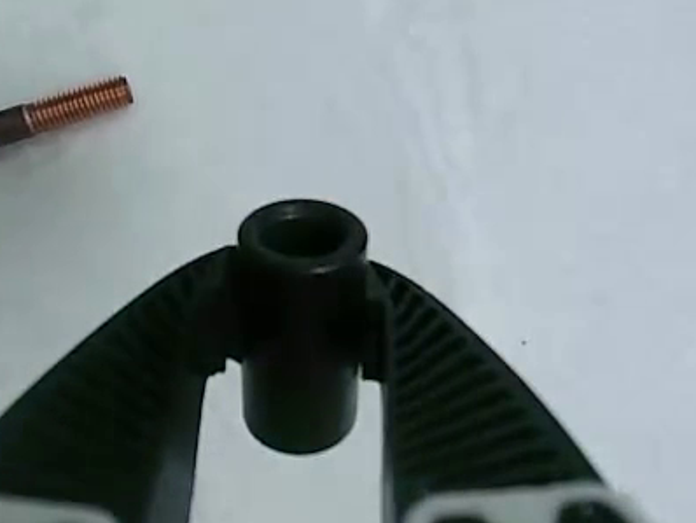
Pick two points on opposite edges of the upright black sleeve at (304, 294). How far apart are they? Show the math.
Real span ≈ 4.3 cm
Edge pixels: (302, 199), (309, 453)
Span in pixels = √((309 - 302)² + (453 - 199)²) = 254 px
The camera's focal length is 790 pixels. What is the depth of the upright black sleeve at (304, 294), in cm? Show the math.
Depth = focal length × real span / span in pixels = 790 × 4.3 / 254 = 13.4 cm
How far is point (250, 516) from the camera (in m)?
0.22
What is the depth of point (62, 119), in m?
0.22
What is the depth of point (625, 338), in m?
0.23
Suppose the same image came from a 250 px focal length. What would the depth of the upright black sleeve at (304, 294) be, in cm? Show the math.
Depth = focal length × real span / span in pixels = 250 × 4.3 / 254 = 4.2 cm
